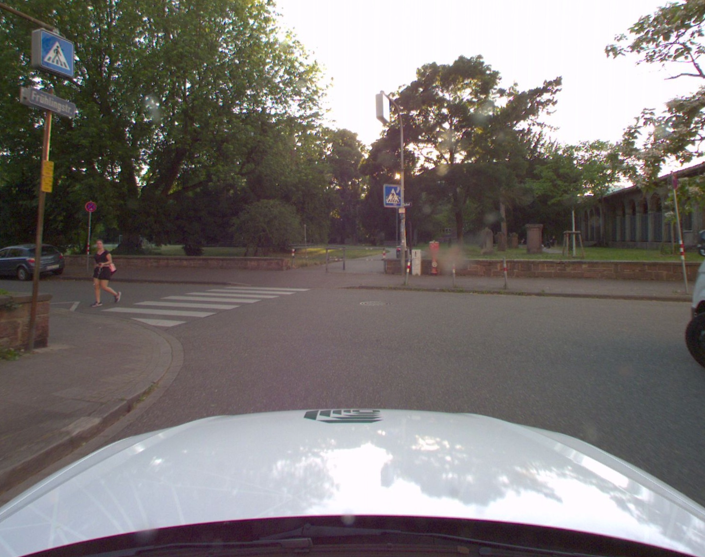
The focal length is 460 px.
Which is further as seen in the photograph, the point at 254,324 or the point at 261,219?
the point at 261,219

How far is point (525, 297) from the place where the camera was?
11516 mm

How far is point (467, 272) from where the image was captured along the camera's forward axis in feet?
56.2

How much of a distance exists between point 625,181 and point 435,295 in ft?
25.7

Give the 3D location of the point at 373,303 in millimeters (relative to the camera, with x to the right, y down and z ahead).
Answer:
(437, 529, 10453)

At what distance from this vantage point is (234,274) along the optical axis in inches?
713

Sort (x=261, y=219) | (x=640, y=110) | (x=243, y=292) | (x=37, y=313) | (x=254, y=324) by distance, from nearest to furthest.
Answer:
(x=37, y=313), (x=254, y=324), (x=243, y=292), (x=640, y=110), (x=261, y=219)

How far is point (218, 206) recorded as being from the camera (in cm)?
2295

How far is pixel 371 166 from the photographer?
110ft

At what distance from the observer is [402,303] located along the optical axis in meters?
10.3

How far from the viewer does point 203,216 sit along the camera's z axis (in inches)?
912

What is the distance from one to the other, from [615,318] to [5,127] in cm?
2521

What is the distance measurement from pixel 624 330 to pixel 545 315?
1514 millimetres

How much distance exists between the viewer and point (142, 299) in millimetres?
11800

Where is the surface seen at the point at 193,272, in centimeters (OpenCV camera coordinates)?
(-663, -26, 1904)

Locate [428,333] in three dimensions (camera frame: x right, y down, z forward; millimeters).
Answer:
(1117, 796, 7187)

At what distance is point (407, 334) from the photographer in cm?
714

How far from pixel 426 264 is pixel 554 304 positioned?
7.77 meters

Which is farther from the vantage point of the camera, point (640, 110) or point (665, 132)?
point (640, 110)

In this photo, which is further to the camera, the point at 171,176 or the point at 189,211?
the point at 171,176

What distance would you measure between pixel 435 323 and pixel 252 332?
3032 millimetres

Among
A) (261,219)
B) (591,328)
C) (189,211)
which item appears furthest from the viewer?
(189,211)

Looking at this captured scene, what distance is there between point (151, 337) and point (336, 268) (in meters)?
12.6
